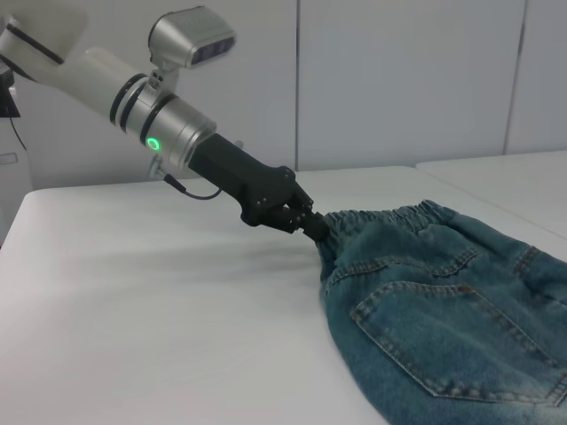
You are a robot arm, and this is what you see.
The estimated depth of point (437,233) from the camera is 52.4 centimetres.
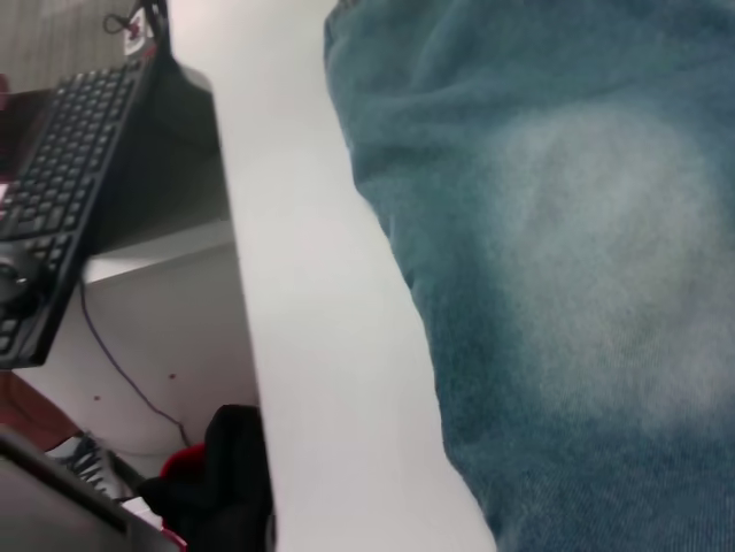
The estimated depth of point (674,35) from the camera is 37.4 centimetres.
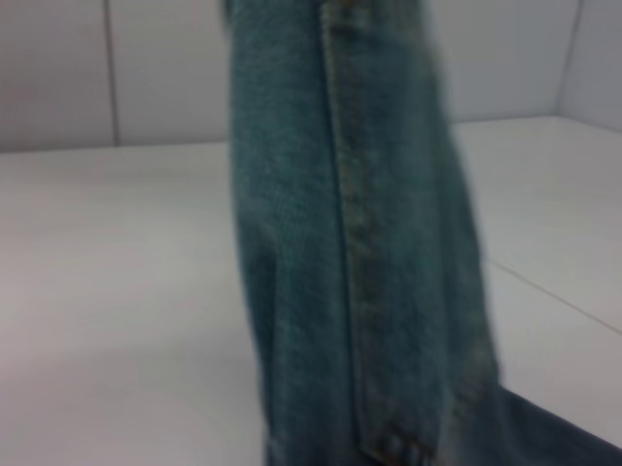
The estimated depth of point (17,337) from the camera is 35.8 centimetres.
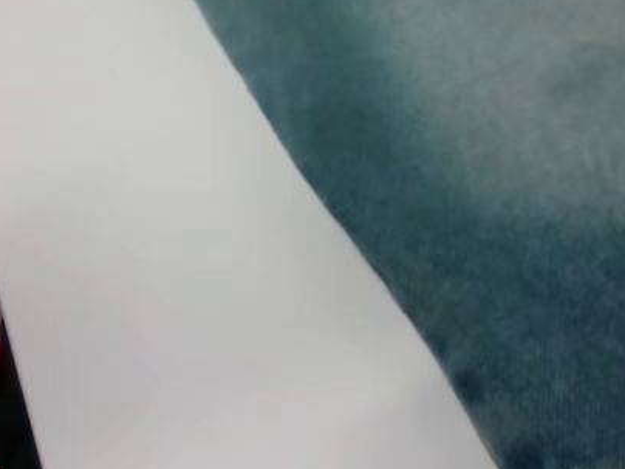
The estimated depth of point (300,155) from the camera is 29.4 centimetres.
